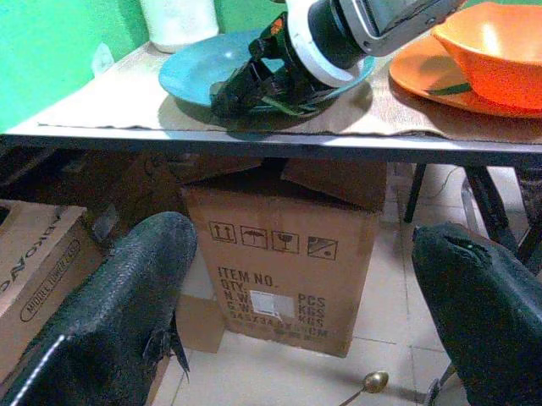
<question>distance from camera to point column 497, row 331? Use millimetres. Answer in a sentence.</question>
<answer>Its depth is about 66 millimetres.</answer>
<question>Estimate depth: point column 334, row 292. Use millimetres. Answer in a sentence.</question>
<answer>It's about 682 millimetres away.</answer>
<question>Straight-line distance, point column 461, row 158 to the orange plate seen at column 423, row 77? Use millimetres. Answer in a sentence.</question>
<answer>They're about 116 millimetres apart.</answer>
